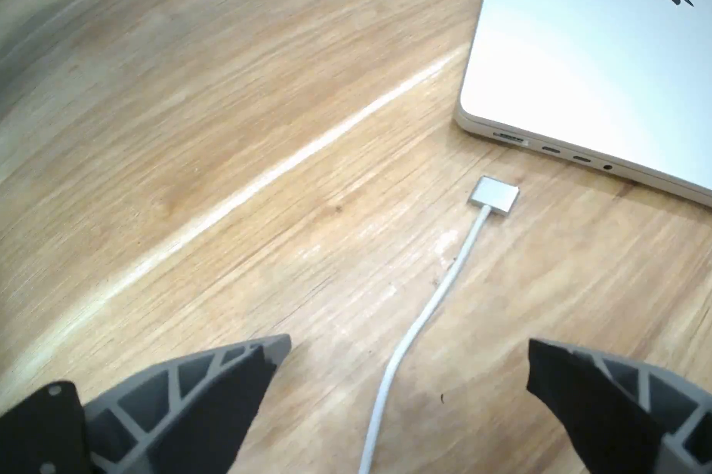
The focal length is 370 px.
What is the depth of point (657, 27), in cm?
19.2
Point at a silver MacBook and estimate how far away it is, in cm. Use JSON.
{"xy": [626, 55], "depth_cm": 18.0}
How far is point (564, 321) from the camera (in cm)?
14.9
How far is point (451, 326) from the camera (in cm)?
14.4
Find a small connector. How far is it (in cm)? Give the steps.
Pixel: (493, 193)
Edge pixels: (475, 187), (514, 202)
Span in pixels = sqrt((514 - 475)**2 + (202 - 187)**2) = 42 px
Actual span ~ 1.8 cm
Distance = focal length * actual span / span in pixels = 370 * 1.8 / 42 = 15.9 cm
